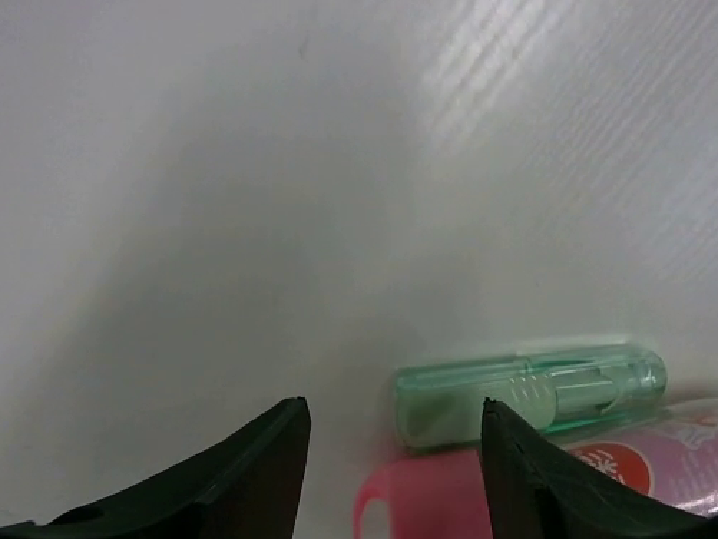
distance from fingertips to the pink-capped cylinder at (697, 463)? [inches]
3.3 in.
